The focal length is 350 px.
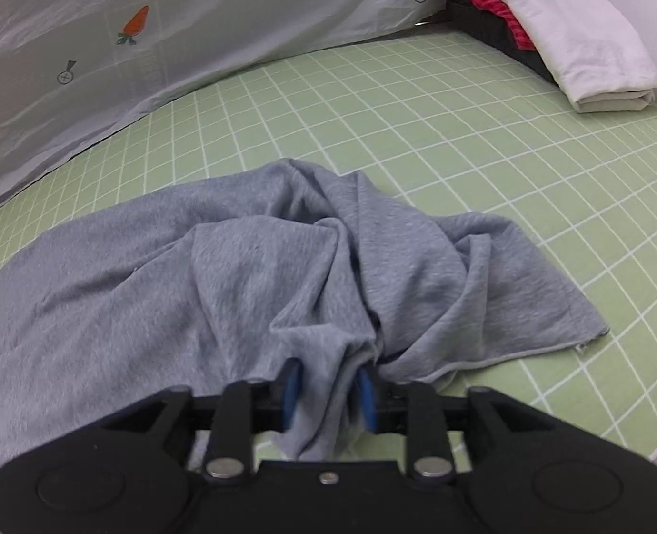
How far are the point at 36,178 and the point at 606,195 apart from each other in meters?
0.811

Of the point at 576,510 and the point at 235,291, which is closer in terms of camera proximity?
the point at 576,510

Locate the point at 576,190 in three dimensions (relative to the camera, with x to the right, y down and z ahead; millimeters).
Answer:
(227, -72, 262)

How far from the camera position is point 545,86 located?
374 millimetres

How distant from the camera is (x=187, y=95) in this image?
0.483 metres

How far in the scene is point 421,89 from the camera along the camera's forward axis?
0.384m

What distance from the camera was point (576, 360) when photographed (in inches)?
7.11

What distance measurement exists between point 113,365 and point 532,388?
0.277m

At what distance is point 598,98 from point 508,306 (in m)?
0.340

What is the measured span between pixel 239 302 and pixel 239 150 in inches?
9.33

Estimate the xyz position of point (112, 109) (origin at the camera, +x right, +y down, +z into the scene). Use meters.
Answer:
(-0.355, -0.261, 0.461)

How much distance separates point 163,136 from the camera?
0.414 metres

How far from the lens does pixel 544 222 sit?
247mm

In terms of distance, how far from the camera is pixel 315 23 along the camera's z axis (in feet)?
1.533

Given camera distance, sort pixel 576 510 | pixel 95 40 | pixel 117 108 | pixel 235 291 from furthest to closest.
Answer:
pixel 117 108 → pixel 95 40 → pixel 235 291 → pixel 576 510

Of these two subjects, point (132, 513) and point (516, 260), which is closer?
point (132, 513)

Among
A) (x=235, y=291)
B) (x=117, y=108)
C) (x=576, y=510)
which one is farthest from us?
(x=117, y=108)

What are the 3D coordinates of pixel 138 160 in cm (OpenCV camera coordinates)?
(-24.2, -13.7, 39.0)

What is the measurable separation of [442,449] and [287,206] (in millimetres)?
219

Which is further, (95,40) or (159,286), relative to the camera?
(95,40)

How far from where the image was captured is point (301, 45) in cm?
48.8

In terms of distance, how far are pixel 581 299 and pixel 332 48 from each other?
519mm

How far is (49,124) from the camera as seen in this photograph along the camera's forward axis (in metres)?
0.422
